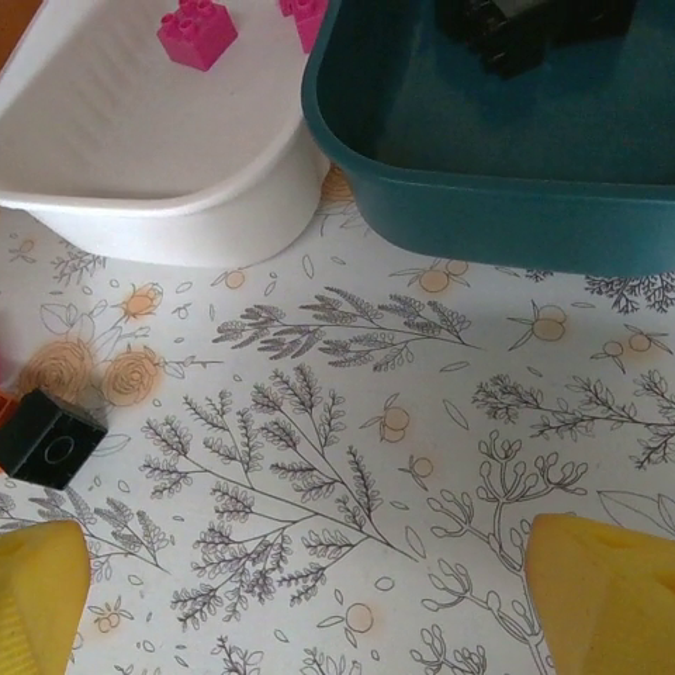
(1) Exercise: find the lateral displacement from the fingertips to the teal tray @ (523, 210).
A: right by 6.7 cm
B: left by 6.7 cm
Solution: A
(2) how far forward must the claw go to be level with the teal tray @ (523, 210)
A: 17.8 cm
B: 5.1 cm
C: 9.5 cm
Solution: C
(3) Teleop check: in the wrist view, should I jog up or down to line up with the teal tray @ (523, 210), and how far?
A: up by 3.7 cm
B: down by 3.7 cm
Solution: A
